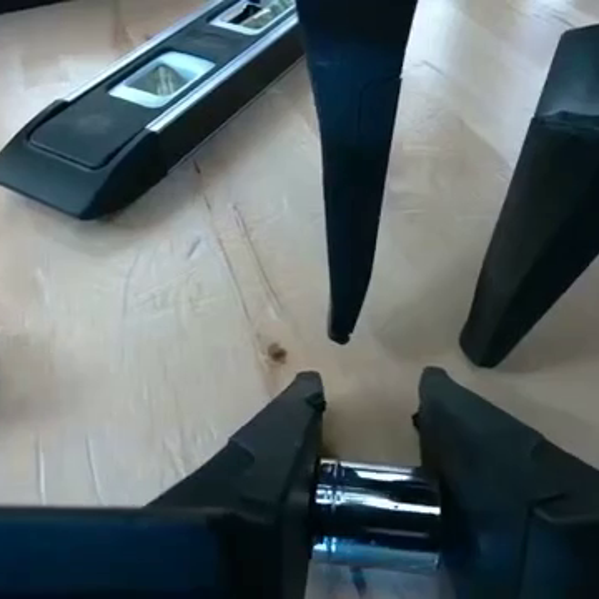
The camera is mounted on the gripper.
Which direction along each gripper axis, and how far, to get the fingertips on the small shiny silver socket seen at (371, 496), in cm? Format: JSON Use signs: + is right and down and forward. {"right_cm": -0.3, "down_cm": 0.2, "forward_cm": -2.7}
